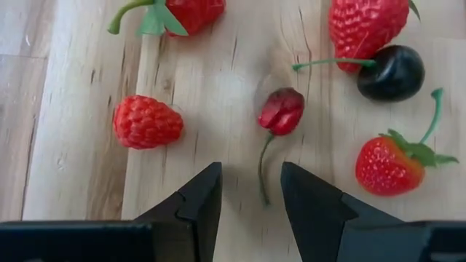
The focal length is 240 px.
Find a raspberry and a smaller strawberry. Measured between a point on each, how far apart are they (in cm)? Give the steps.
Raspberry: at (147, 122), depth ≈ 9.5 cm
Smaller strawberry: at (388, 164), depth ≈ 9.9 cm
Gap across the image ≈ 10.2 cm
Depth gap = 9.9 - 9.5 = 0.4 cm
Total distance = √(gap across the image² + depth gap²) = √(10.2² + 0.4²) = 10.2 cm
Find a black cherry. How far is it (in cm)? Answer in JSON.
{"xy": [390, 73], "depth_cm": 9.9}
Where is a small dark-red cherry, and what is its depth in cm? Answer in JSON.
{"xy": [281, 110], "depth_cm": 10.4}
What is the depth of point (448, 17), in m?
0.12
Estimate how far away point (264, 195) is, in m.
0.11
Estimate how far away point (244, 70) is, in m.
0.12
